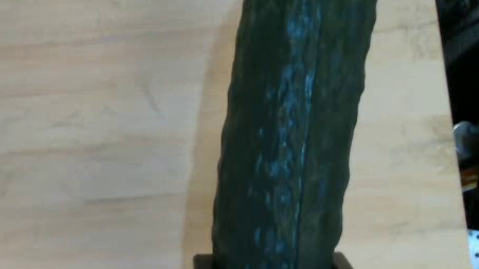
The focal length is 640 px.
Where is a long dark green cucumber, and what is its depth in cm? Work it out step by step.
Location: (307, 18)
Endpoints: (222, 142), (348, 159)
Size in the image = √((348 - 222)² + (159 - 142)²) = 127 px
Real size ≈ 3.1 cm
Depth = focal length · real size / size in the image = 640 · 3.1 / 127 = 15.6 cm
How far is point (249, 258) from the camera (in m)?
0.156
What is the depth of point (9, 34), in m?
0.278
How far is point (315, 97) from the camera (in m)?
0.148
